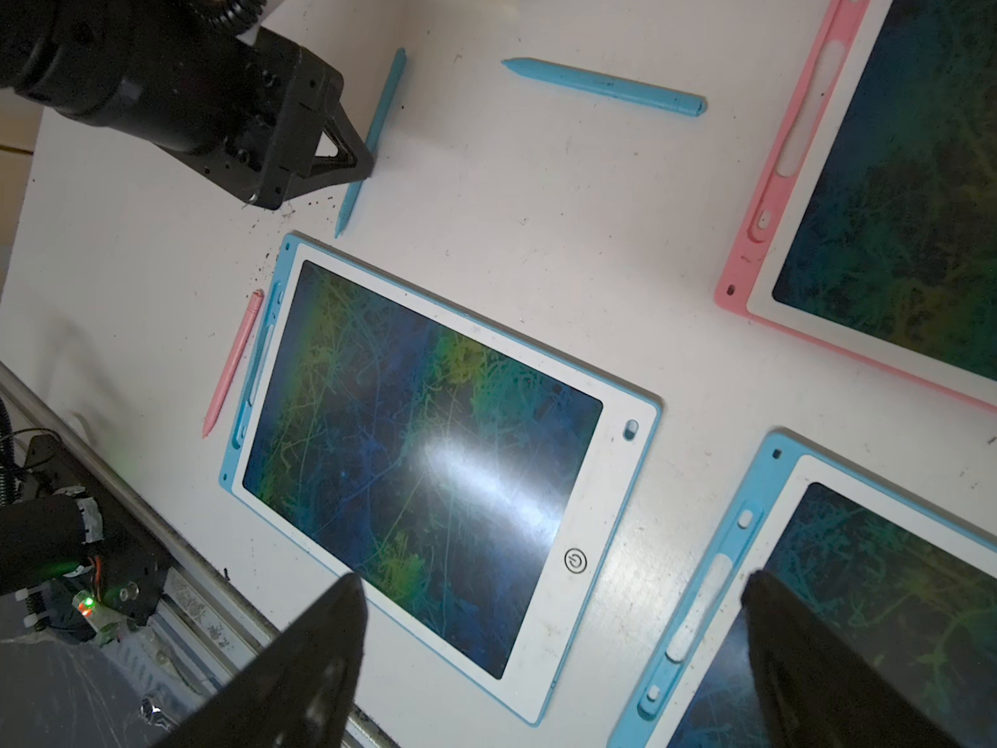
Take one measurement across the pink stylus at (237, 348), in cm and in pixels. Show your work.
True size ≈ 12.3 cm
Edge pixels: (204, 437), (260, 289)
Size in the image = √((260 − 204)² + (437 − 289)²) = 158 px
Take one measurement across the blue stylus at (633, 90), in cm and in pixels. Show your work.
True size ≈ 12.1 cm
Edge pixels: (503, 60), (706, 108)
Size in the image = √((706 − 503)² + (108 − 60)²) = 209 px
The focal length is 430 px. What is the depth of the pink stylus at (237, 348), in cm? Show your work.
Distance from the camera = focal length × true size ÷ size in the image = 430 × 12.3 ÷ 158 = 33.5 cm
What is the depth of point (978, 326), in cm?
18.2
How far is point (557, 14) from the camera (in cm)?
24.7
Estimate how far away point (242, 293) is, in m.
0.33
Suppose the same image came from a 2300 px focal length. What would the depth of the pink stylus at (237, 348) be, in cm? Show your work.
Distance from the camera = focal length × true size ÷ size in the image = 2300 × 12.3 ÷ 158 = 179.1 cm
